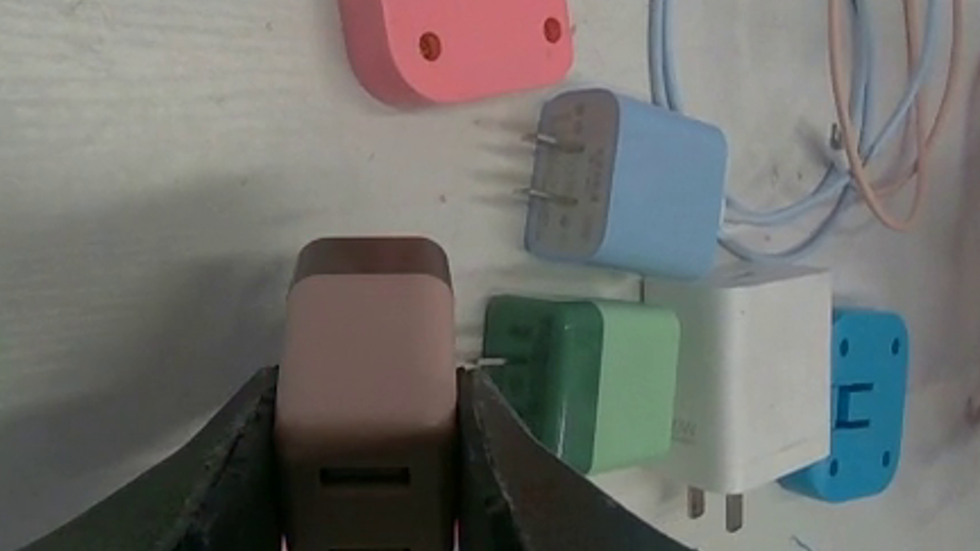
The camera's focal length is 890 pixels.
(1) If the gripper slid straight sideways into the blue square adapter seen at x=629, y=173, which side of the blue square adapter seen at x=629, y=173, as the camera sees it, would take the hit, left or right?
A: right
B: left
Solution: B
(2) If this were one lens of a stereo pair, which would show the larger disparity between left and right images: the brown charger seen at x=368, y=366 or the blue square adapter seen at x=629, y=173?
A: the brown charger
B: the blue square adapter
Solution: A
(3) Does the blue square adapter seen at x=629, y=173 fail to be farther from the lens than the brown charger seen at x=368, y=366?
A: no
B: yes
Solution: A
(4) If the brown charger seen at x=368, y=366 got shoved away from the white block adapter seen at x=752, y=411, would it move to the right from the camera's view?
A: no
B: yes
Solution: A
(5) If the white block adapter seen at x=752, y=411 slid into the brown charger seen at x=368, y=366, which way would the brown charger seen at x=368, y=366 get knocked from the camera's view, left or right?
A: left
B: right
Solution: A
(6) Counting pixel rows from the top of the image, which of the brown charger seen at x=368, y=366 or the blue square adapter seen at x=629, y=173 has the lower row index?
A: the blue square adapter
B: the brown charger
Solution: A
